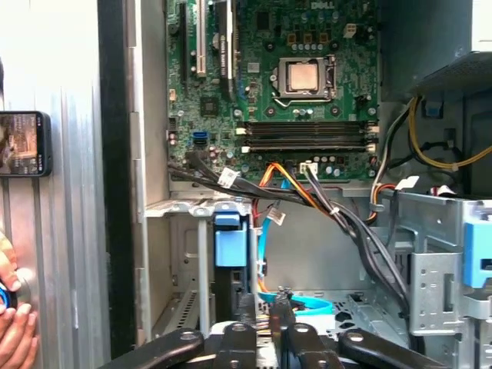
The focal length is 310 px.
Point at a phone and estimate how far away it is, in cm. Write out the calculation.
Pixel: (24, 144)
Edge pixels: (26, 111), (26, 176)
Span in pixels = 176 − 111 = 65 px
Actual span ≈ 7.8 cm
Depth = focal length × actual span ÷ span in pixels = 310 × 7.8 ÷ 65 = 37.2 cm
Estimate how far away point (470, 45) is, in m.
0.21
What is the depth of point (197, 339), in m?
0.10
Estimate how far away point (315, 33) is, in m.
0.35
